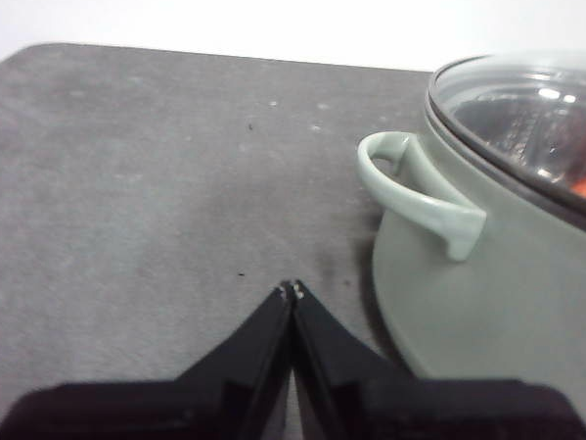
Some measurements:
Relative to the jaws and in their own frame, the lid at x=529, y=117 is 16.2 centimeters right, 2.2 centimeters up and 19.0 centimeters forward.
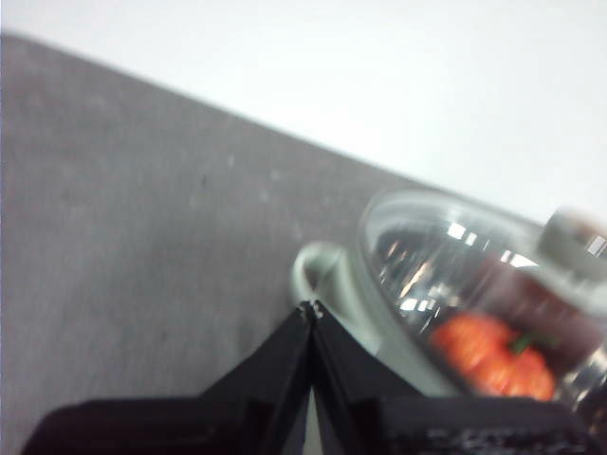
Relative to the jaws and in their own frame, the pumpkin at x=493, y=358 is 12.1 centimeters right, 11.0 centimeters down and 12.3 centimeters forward.
